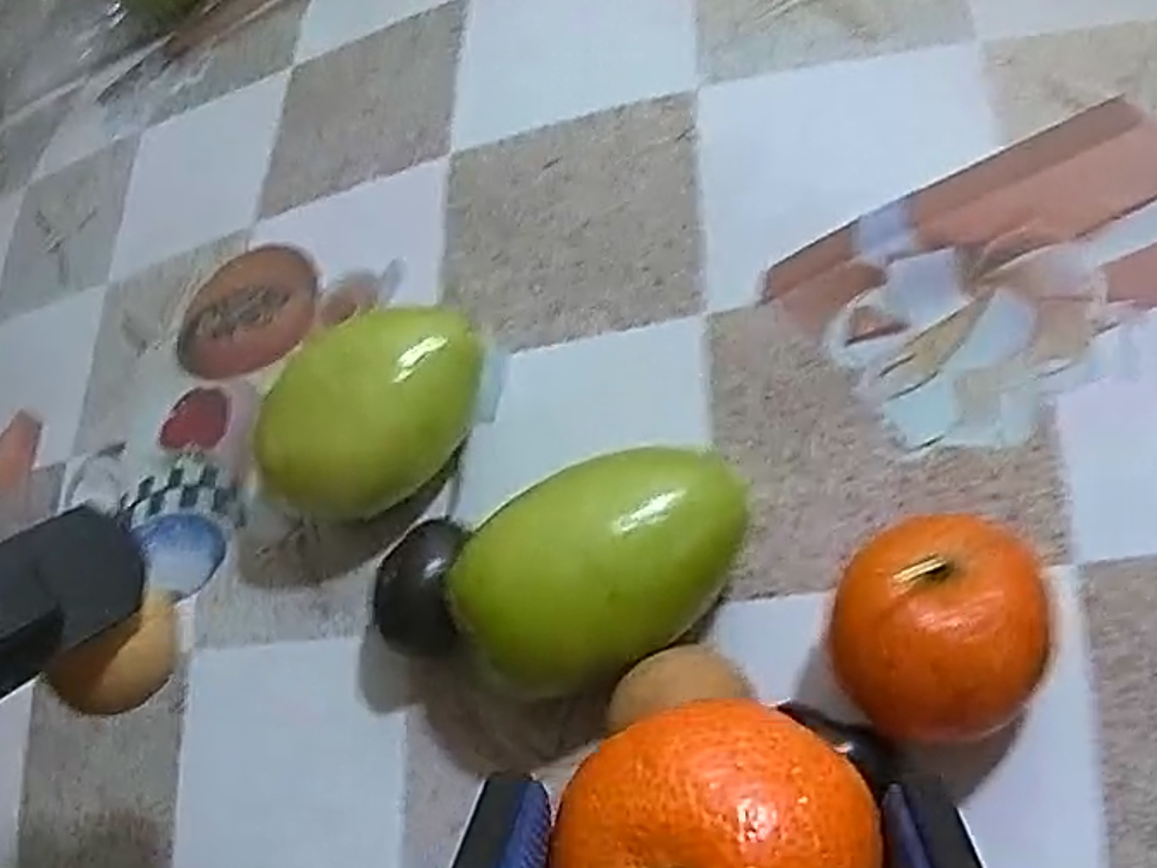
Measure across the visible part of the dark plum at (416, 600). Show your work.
Actual size ≈ 2.5 cm
Edge pixels: (411, 652), (424, 520)
Size in the image = √((424 - 411)² + (652 - 520)²) = 133 px
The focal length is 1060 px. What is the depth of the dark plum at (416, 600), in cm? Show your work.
Distance from the camera = focal length · actual size / size in the image = 1060 · 2.5 / 133 = 19.9 cm
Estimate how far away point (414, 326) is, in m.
0.206
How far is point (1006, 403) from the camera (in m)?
0.191
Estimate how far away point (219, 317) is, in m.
0.269
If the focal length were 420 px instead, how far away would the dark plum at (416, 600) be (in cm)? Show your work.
Distance from the camera = focal length · actual size / size in the image = 420 · 2.5 / 133 = 7.9 cm
